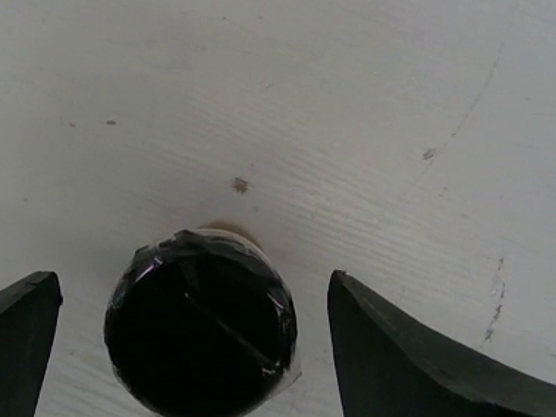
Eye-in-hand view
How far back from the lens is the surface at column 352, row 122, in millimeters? 226 mm
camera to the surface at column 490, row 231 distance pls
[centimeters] 23.1 cm
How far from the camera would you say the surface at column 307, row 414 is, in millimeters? 226 mm
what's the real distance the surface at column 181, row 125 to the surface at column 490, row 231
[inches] 5.0 in
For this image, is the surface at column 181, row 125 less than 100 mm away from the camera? no
